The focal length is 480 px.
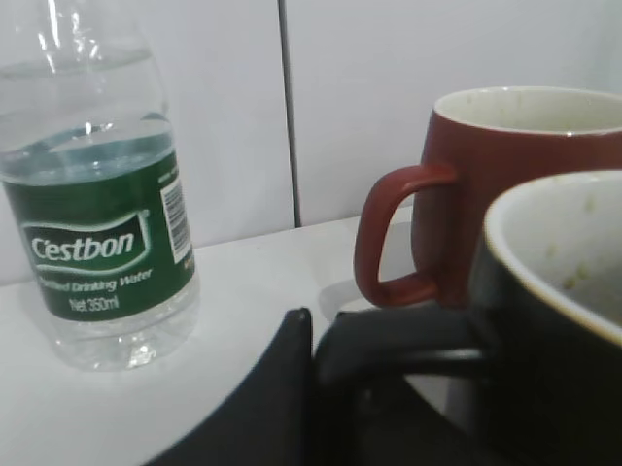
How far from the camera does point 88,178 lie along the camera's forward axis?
15.0 centimetres

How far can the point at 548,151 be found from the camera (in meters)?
0.154

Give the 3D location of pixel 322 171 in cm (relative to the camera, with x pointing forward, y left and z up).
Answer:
(27.5, -0.6, 2.5)

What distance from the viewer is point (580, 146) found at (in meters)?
0.152

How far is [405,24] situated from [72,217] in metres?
0.195

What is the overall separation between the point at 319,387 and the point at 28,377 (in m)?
0.150

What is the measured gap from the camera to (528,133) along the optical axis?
15.6cm

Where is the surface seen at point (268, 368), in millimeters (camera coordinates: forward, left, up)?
(88, 8, -28)

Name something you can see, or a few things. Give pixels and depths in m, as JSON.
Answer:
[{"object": "black cup", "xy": [553, 319], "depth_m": 0.065}]

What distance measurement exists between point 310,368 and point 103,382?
4.73 inches

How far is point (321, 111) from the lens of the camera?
0.261 meters

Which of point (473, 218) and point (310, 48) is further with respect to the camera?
point (310, 48)

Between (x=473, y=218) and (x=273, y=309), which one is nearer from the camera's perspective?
(x=473, y=218)

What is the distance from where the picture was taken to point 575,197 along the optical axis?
103 mm

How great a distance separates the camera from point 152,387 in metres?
0.171

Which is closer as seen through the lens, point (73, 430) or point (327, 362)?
point (327, 362)

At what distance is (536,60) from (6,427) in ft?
1.059

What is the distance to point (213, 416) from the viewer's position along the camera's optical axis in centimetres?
7.4
